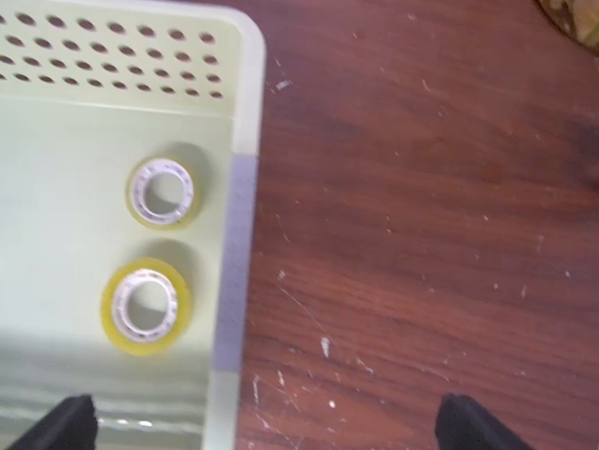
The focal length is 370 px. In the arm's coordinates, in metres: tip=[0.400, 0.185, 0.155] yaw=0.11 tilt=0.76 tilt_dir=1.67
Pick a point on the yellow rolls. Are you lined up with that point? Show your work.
Yellow rolls: pixel (113, 306)
Where the gripper would land, going straight down: (259, 369)
Gap right in the picture ≈ -0.082 m
Gap up in the picture ≈ 0.031 m
Picture right, in the arm's axes = (cos(yaw), sin(yaw)) = (cos(0.11), sin(0.11)) = (0.994, 0.110)
Picture up, in the arm's axes = (-sin(yaw), cos(yaw)) = (-0.110, 0.994)
Move = gap right × picture right + gap up × picture up = -0.082 × (0.994, 0.110) + 0.031 × (-0.110, 0.994) = (-0.085, 0.022) m
Goal = tip + move = (0.400, 0.185) + (-0.085, 0.022) = (0.315, 0.207) m
Distance to move = √((-0.085)² + 0.022²) = 0.088 m
Lined up (within 0.02 m)? 0.088 ≥ 0.02, so no
